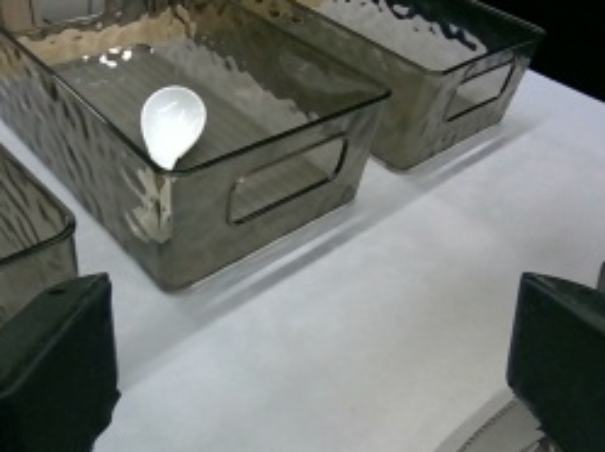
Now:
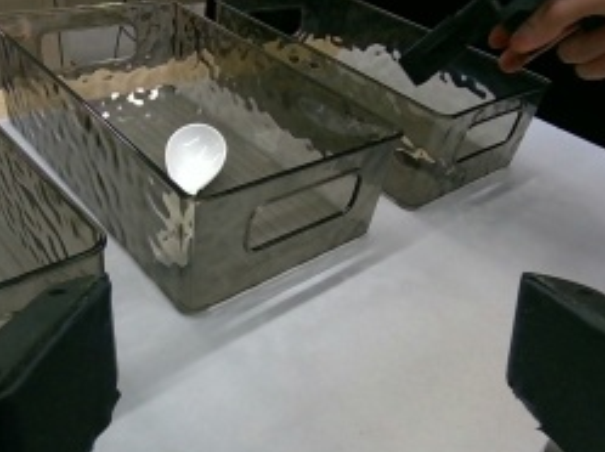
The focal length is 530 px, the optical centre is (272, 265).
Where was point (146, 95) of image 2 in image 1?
[119, 56]
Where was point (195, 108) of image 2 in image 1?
[171, 68]
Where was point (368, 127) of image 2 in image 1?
[354, 86]
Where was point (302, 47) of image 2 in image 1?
[282, 0]
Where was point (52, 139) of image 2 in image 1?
[18, 109]
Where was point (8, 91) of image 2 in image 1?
out of view
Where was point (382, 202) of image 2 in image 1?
[370, 166]
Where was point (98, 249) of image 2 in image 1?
[68, 232]
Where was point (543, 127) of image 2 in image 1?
[535, 78]
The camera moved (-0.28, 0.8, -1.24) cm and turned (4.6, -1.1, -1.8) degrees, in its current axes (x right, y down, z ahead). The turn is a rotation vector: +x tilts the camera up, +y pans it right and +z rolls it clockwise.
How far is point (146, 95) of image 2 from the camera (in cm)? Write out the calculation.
Same point in image 1: (119, 56)
Lens distortion: small
Corrected for the turn = (119, 56) rotated by (-4.6, 1.1, 1.8) degrees = (140, 100)
Parallax in x = 140 - 146 = -6 px, too small to triangulate
Depth ≈ 46.8 cm
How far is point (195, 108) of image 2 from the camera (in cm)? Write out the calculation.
Same point in image 1: (171, 68)
Lens distortion: small
Corrected for the turn = (171, 68) rotated by (-4.6, 1.1, 1.8) degrees = (189, 113)
Parallax in x = 189 - 195 = -6 px, too small to triangulate
Depth ≈ 46.4 cm
